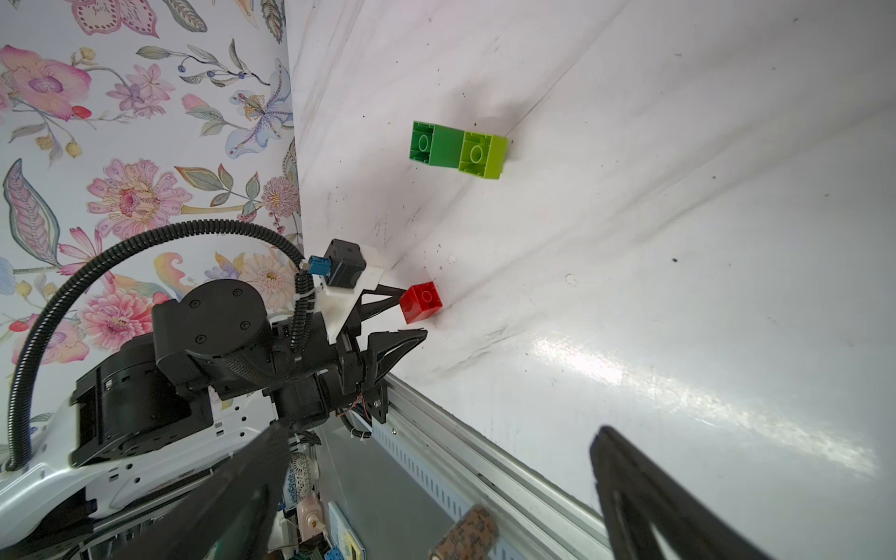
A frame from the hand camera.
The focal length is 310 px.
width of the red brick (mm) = 49
